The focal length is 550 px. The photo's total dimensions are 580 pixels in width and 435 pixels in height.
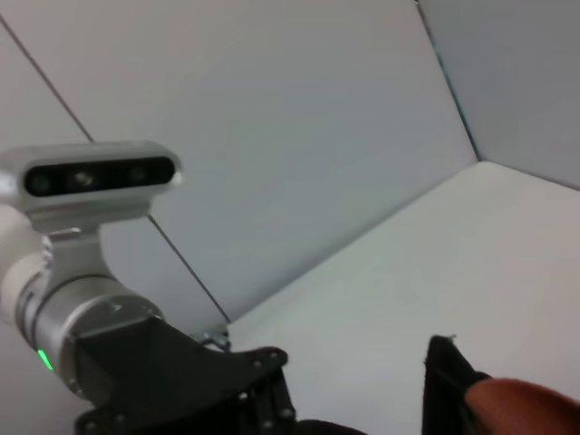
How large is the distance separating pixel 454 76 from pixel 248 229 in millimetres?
328

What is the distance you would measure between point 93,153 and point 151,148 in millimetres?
32

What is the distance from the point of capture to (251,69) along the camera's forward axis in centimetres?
65.0

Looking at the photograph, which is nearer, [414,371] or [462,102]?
[414,371]

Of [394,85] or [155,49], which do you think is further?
[394,85]

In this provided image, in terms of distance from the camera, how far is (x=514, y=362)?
45.8 cm

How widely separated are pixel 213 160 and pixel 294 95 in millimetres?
127

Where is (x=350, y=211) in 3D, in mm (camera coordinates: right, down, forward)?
(74, -10, 751)

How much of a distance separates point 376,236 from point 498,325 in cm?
25.4

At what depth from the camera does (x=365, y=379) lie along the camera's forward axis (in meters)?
0.523

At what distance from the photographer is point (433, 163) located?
29.99 inches

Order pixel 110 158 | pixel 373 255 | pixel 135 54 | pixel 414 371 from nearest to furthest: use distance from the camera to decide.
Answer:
pixel 110 158, pixel 414 371, pixel 135 54, pixel 373 255

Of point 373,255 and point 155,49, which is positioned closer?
point 155,49

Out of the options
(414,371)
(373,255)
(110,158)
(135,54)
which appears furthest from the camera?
(373,255)

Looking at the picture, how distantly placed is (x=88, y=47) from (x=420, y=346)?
46.2cm

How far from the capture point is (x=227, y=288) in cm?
73.9

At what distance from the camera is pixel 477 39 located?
24.28 inches

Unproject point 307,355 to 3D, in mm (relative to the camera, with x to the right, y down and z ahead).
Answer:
(12, 147, 592)

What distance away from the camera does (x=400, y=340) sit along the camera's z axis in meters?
0.544

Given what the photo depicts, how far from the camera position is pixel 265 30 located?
639 millimetres

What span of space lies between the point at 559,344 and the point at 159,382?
359 millimetres

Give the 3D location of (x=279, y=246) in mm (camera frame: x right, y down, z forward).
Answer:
(-23, 37, 739)

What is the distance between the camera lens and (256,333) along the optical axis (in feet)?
2.196
